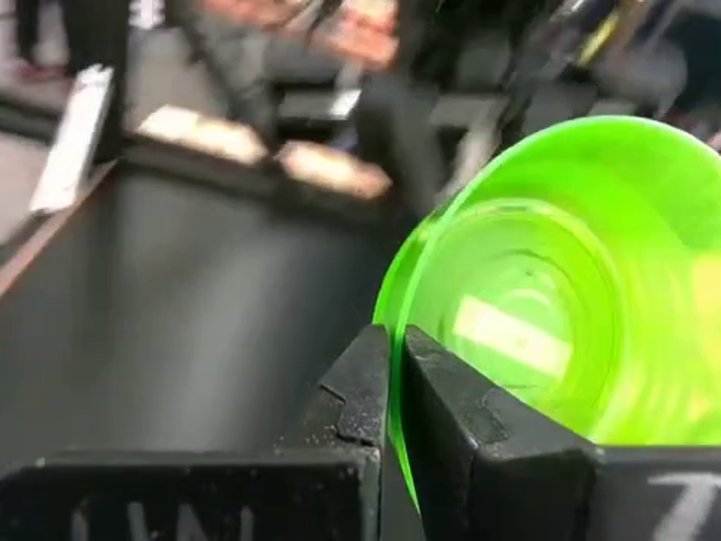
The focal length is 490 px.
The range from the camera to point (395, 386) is 3.8 in.
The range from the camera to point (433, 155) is 7.8 in.
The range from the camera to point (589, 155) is 5.4 in.
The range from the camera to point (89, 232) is 17.7 in.
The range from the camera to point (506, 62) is 7.9 in.
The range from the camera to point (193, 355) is 14.9 in.
